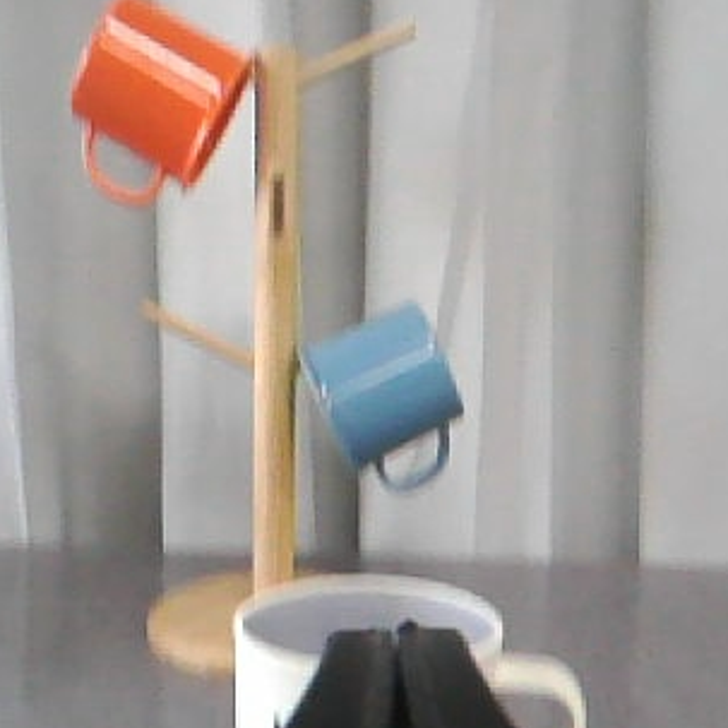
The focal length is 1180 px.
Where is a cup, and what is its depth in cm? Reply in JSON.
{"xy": [154, 82], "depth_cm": 56.5}
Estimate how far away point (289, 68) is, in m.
0.587
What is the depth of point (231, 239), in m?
0.737
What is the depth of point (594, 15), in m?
0.730
